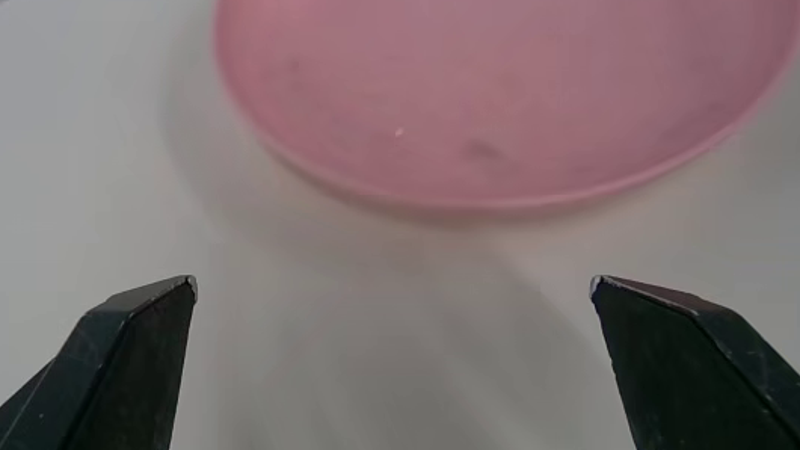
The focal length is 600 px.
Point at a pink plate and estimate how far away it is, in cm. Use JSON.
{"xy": [513, 43], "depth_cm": 21.2}
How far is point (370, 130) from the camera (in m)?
0.202
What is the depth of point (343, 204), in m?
0.191
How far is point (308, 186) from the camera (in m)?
0.196
